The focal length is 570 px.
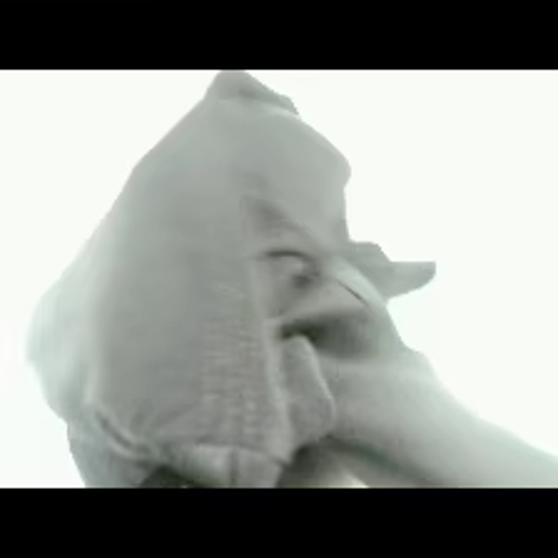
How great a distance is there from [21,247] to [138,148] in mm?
119

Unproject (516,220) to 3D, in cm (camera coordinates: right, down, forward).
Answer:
(19.2, -6.3, 40.1)

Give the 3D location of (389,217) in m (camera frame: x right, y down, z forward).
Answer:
(0.107, -0.067, 0.412)

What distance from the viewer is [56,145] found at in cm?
43.4

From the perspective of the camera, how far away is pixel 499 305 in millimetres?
400

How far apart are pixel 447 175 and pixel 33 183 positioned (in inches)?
12.12

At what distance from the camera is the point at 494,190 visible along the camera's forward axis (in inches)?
15.90

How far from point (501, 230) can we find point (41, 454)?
377 millimetres

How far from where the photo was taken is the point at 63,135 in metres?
0.433

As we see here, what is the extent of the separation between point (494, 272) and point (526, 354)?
2.40 inches

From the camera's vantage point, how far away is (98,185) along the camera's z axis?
433 millimetres

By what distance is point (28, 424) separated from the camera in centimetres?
43.8

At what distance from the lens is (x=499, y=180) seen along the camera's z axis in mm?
404

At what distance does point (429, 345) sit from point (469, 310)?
0.037 meters

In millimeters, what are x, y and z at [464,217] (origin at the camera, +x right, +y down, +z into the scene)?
(158, -65, 406)

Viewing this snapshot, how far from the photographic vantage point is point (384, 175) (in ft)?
1.357

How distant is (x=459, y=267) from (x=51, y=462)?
336 millimetres

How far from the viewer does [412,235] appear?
16.14 inches
